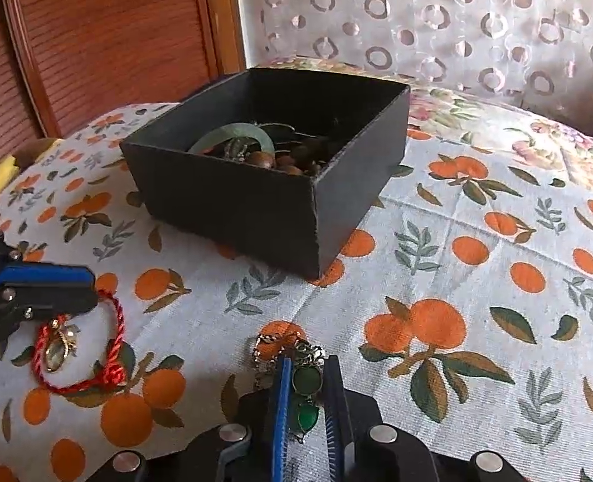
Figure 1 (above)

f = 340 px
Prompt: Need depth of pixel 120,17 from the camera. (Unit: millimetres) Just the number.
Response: 775

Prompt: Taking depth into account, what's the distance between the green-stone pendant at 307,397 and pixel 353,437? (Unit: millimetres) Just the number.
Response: 32

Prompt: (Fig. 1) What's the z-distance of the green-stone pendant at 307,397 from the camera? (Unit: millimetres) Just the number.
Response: 105

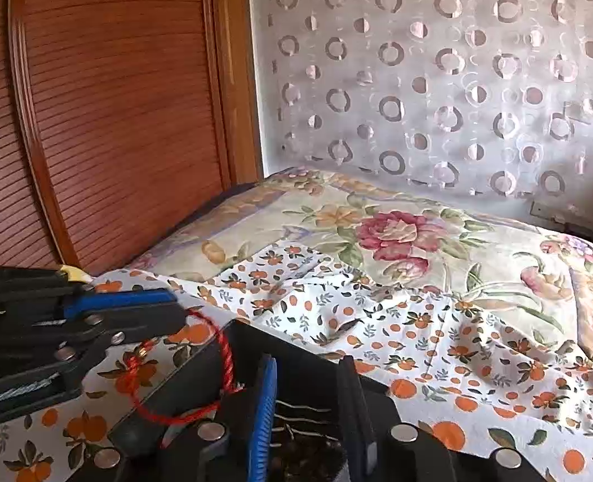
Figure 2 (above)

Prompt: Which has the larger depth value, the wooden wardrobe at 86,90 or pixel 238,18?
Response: pixel 238,18

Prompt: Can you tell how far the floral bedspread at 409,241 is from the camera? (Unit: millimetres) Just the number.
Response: 974

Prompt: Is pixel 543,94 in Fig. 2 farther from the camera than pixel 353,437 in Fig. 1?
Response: Yes

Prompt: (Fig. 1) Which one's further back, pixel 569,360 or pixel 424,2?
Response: pixel 424,2

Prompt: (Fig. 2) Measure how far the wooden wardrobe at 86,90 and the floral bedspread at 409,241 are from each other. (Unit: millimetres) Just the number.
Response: 1023

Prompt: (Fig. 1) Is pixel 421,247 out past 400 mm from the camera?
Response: No

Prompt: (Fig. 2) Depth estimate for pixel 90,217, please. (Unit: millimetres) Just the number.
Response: 849

